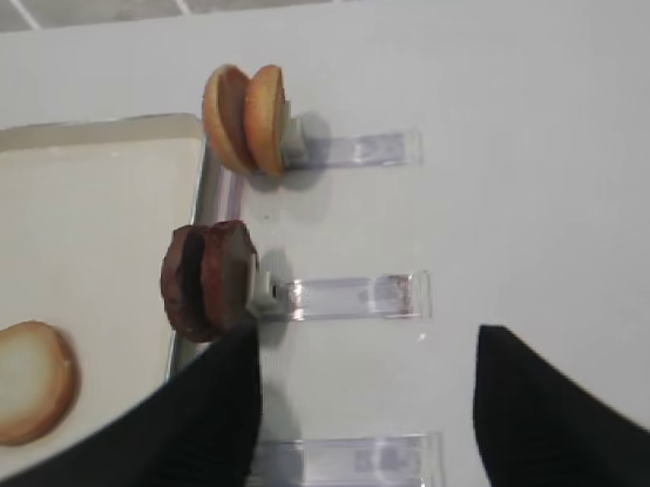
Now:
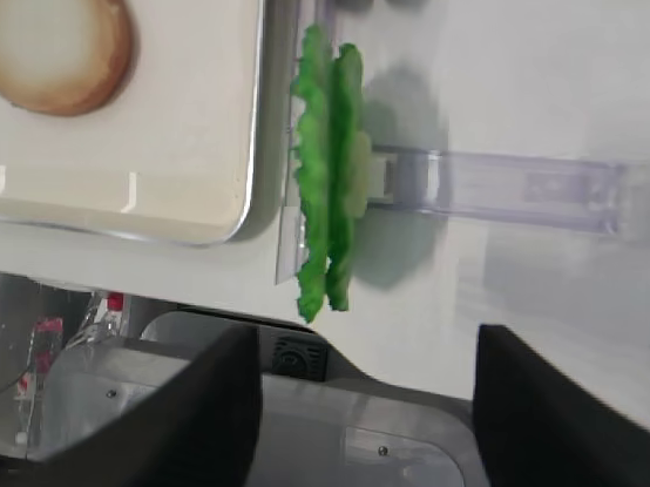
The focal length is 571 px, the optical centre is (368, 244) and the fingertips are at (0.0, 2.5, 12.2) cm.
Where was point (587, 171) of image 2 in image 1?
[393, 445]
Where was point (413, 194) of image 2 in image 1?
[276, 476]
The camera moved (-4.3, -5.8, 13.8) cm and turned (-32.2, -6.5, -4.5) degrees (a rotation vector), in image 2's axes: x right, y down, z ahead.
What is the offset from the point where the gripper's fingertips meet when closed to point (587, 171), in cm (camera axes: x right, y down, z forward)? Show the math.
Same point in image 1: (393, 445)
Lens distortion: small
Without the rotation = (393, 445) rotated by (32.2, 6.5, 4.5) degrees = (455, 118)
Disparity in x = 455 - 587 = -132 px
Pixels from centre = 455 - 368 = 87 px
Depth = (focal length * move right - pixels from centre * move ahead) / disparity = (571 * (-4.3) - 87 * 13.8) / (-132) = (-2455.3 - 1200.6) / (-132) = -3655.9 / (-132) = 27.7 cm
Right of the camera = (x - centre x) * depth / focal length = (587 - 368) * 27.7 / 571 = 10.6 cm
Down from the camera = (y - centre y) * depth / focal length = (171 - 244) * 27.7 / 571 = -3.5 cm
Offset = (right, down, depth) - fingertips = (10.6, -3.5, 27.7) - (0.0, 2.5, 12.2) = (10.6, -6.0, 15.5) cm
Between the fingers? no
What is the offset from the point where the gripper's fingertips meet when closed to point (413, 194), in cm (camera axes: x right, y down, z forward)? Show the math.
Same point in image 1: (276, 476)
Lens distortion: small
Without the rotation = (276, 476) rotated by (32.2, 6.5, 4.5) degrees = (342, 137)
Disparity in x = 342 - 413 = -71 px
Pixels from centre = 342 - 368 = -26 px
Depth = (focal length * move right - pixels from centre * move ahead) / disparity = (571 * (-4.3) - (-26) * 13.8) / (-71) = (-2455.3 - (-358.8)) / (-71) = -2096.5 / (-71) = 29.5 cm
Right of the camera = (x - centre x) * depth / focal length = (413 - 368) * 29.5 / 571 = 2.3 cm
Down from the camera = (y - centre y) * depth / focal length = (194 - 244) * 29.5 / 571 = -2.6 cm
Offset = (right, down, depth) - fingertips = (2.3, -2.6, 29.5) - (0.0, 2.5, 12.2) = (2.3, -5.1, 17.3) cm
Between the fingers? no
